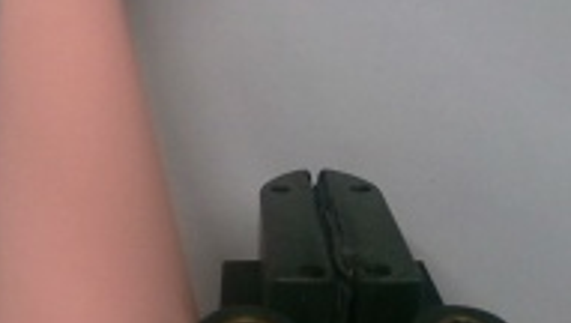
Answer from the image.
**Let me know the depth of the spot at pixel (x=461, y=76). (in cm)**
13.4 cm.

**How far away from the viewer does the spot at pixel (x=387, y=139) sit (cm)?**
12.5 cm.

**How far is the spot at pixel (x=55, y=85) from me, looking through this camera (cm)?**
8.4 cm.

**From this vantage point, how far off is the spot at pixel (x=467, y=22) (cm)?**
14.1 cm.

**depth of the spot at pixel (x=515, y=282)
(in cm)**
11.4 cm.

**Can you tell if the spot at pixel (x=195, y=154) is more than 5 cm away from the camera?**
Yes.

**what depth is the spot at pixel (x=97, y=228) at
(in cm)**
7.7 cm.

